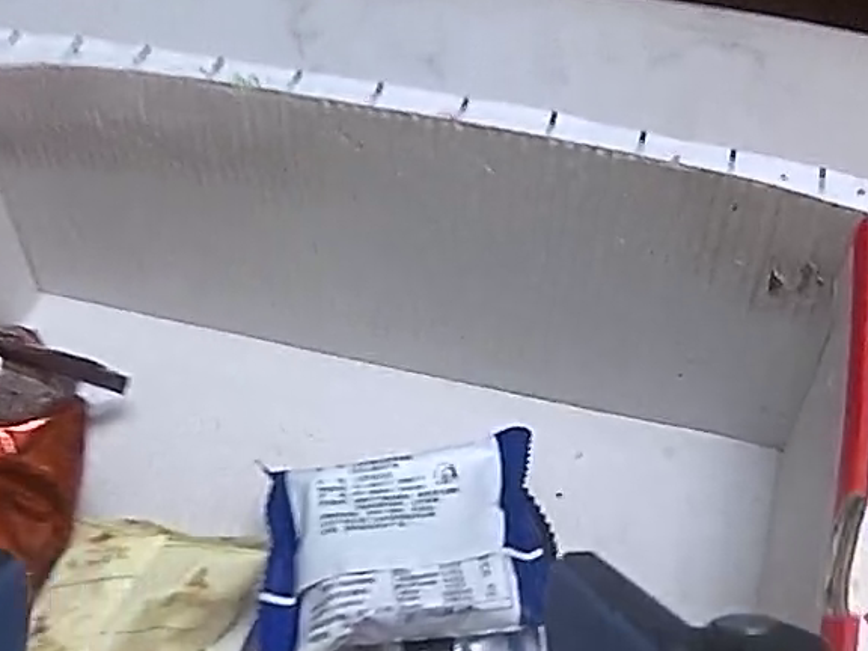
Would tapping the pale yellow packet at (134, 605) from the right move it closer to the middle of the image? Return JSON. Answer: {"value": "no"}
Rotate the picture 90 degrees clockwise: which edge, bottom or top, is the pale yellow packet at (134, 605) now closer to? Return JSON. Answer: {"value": "top"}
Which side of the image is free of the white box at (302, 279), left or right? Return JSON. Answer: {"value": "right"}
